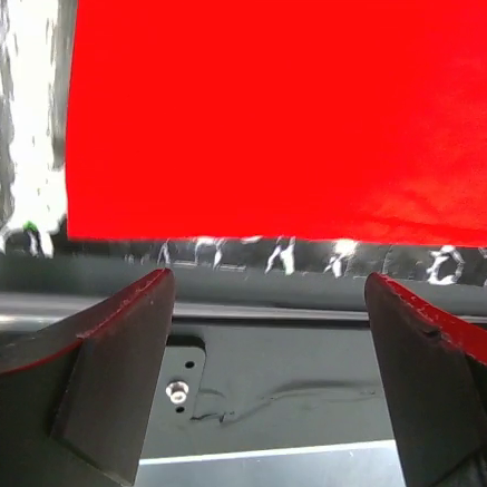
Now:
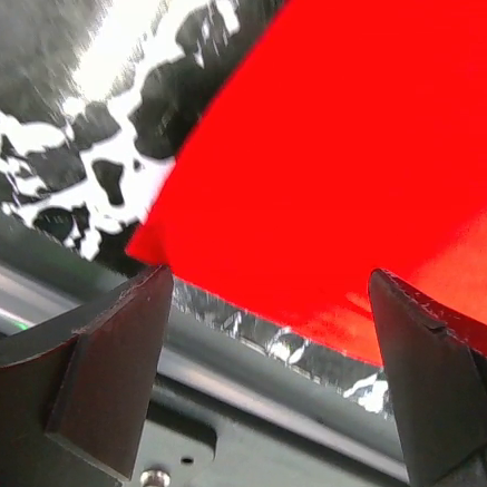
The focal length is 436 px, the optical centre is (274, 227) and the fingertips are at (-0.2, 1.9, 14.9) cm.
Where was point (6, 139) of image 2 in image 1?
out of view
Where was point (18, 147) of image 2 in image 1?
out of view
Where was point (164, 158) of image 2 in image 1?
[59, 167]
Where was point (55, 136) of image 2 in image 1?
out of view
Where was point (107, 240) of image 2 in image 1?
[56, 237]
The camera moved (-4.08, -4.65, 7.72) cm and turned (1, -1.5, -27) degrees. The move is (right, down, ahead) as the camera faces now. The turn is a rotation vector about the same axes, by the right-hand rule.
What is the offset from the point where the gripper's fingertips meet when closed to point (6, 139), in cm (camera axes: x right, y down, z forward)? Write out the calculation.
In image 1: out of view, so can't triangulate
Depth ≈ 13.0 cm
Right of the camera = (x - centre x) * depth / focal length = (6 - 274) * 13.0 / 436 = -8.0 cm
Down from the camera = (y - centre y) * depth / focal length = (139 - 227) * 13.0 / 436 = -2.6 cm
Offset = (right, down, depth) - fingertips = (-8.0, -2.6, 13.0) - (-0.2, 1.9, 14.9) = (-7.8, -4.5, -1.9) cm
If I closed now, would that point be between the fingertips? no
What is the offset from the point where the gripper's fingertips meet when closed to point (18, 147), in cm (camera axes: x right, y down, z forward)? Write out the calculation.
In image 1: out of view, so can't triangulate
Depth ≈ 13.1 cm
Right of the camera = (x - centre x) * depth / focal length = (18 - 274) * 13.1 / 436 = -7.7 cm
Down from the camera = (y - centre y) * depth / focal length = (147 - 227) * 13.1 / 436 = -2.4 cm
Offset = (right, down, depth) - fingertips = (-7.7, -2.4, 13.1) - (-0.2, 1.9, 14.9) = (-7.5, -4.3, -1.8) cm
If I closed now, would that point be between the fingertips? no
